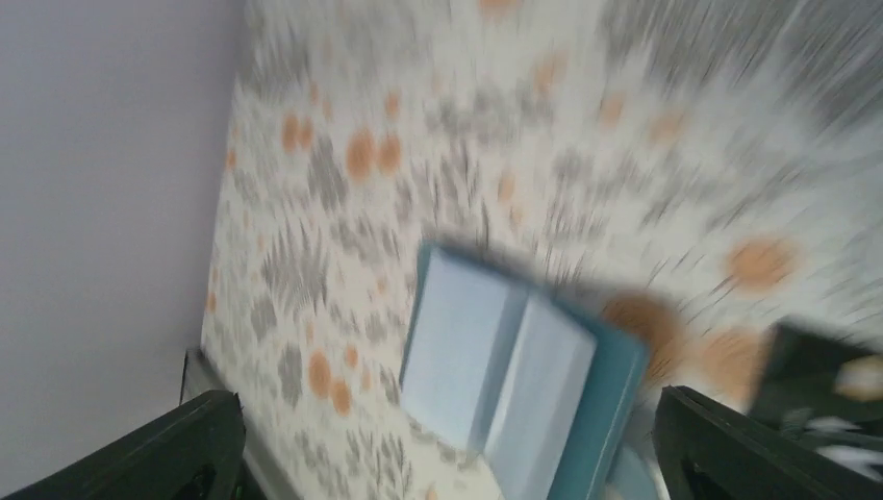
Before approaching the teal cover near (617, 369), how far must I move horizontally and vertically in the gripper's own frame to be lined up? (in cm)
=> right: 6.5 cm, then down: 4.5 cm
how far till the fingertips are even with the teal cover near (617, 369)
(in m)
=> 0.070 m
